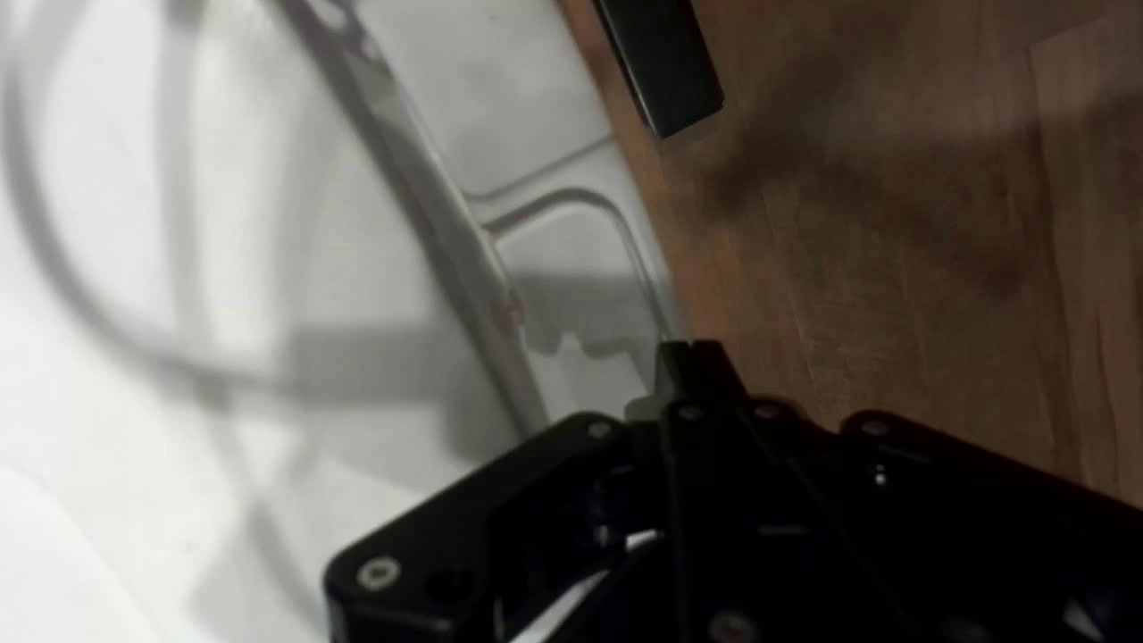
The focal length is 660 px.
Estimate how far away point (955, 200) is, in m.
0.83
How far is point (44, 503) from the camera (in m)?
0.16
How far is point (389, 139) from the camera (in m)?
0.15
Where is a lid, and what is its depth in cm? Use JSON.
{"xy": [117, 295], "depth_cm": 14.5}
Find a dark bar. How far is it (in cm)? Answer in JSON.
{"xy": [664, 71], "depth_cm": 66.0}
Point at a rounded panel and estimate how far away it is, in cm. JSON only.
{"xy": [571, 241], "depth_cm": 16.4}
